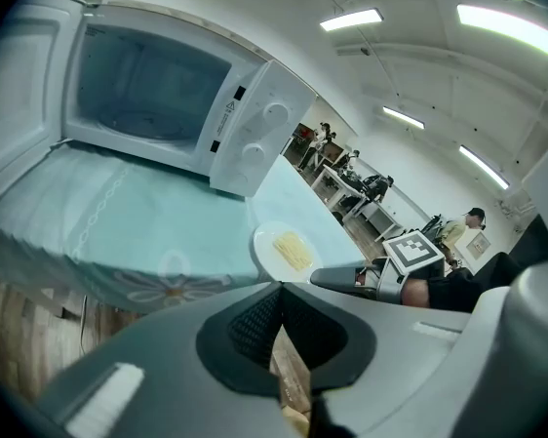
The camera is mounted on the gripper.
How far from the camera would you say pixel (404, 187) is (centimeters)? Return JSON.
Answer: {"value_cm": 329.0}
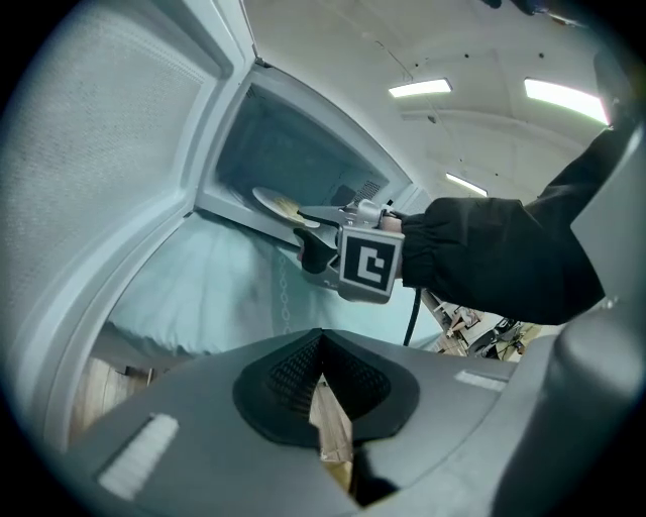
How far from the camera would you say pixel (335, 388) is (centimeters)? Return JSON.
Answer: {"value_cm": 8.8}
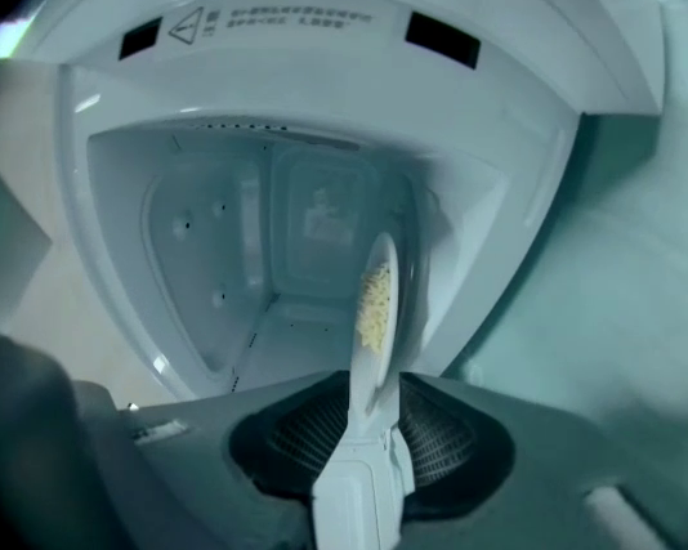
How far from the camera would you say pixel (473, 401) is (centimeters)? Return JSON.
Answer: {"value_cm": 5.4}
